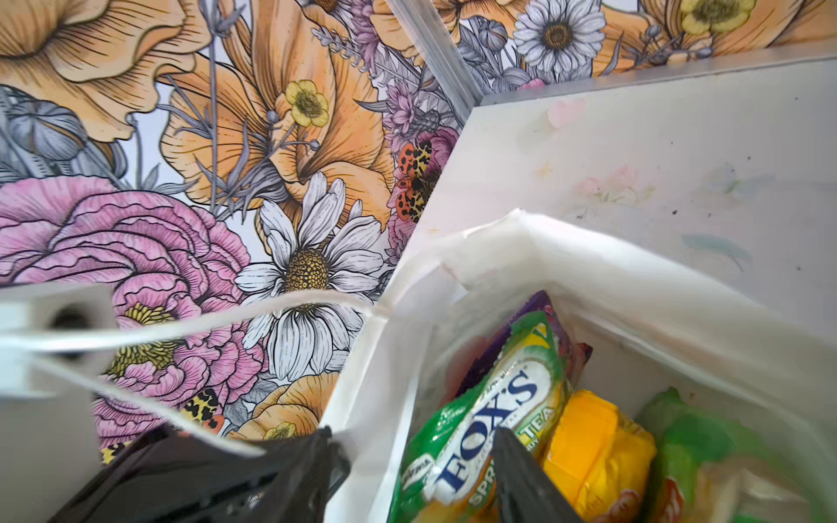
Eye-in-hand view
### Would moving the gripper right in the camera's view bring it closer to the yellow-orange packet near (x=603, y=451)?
Yes.

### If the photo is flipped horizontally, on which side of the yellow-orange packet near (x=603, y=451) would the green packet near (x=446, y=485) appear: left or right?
Right.

